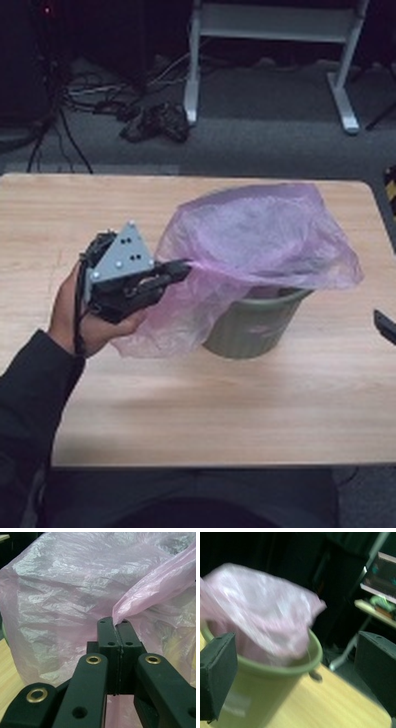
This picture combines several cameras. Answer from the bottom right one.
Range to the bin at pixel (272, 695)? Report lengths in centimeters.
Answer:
Approx. 26.6 centimeters.
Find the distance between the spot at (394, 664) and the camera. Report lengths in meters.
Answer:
Approx. 0.075 meters.
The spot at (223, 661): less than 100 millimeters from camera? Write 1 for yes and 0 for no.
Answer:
1
